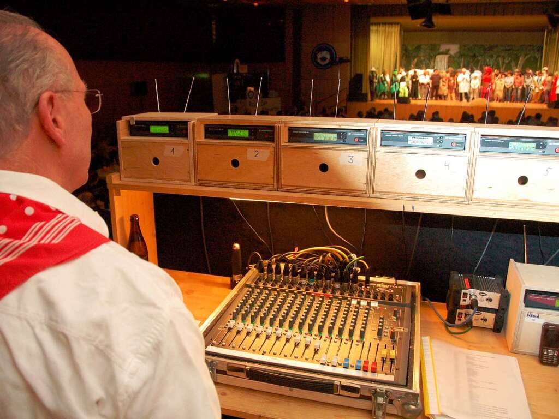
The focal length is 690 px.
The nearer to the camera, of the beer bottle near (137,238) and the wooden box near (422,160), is the wooden box.
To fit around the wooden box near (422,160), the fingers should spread 0.28 m.
